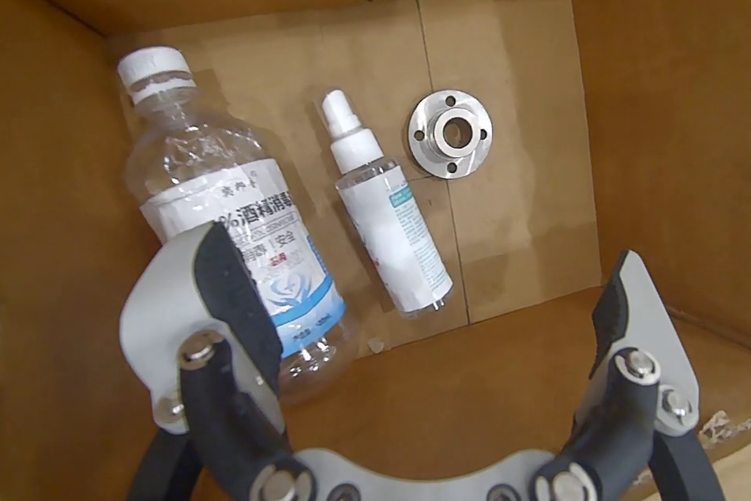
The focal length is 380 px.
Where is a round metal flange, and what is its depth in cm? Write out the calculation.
Location: (451, 133)
Opposite edges: (445, 179), (455, 89)
Size in the image = √((455 − 445)² + (179 − 89)²) = 91 px
Real size ≈ 5.7 cm
Depth = focal length × real size / size in the image = 380 × 5.7 / 91 = 23.8 cm
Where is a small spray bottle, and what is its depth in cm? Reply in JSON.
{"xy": [389, 227], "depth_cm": 21.4}
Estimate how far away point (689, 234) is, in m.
0.22
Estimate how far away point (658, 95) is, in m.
0.22
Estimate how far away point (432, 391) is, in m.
0.21
